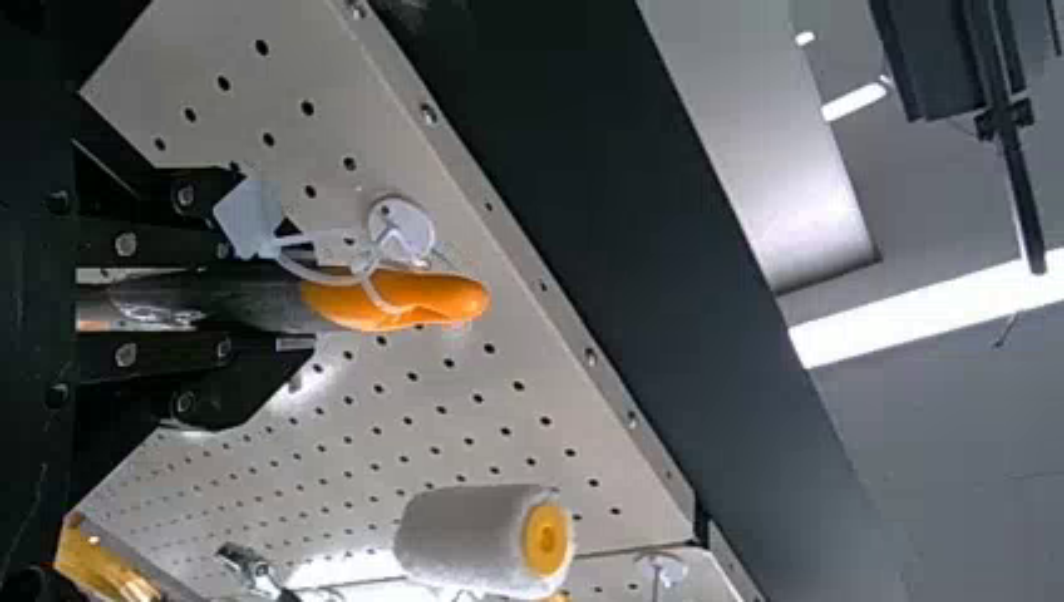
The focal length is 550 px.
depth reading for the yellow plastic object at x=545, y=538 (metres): 0.214
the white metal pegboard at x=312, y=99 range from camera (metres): 0.237
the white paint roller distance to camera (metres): 0.204
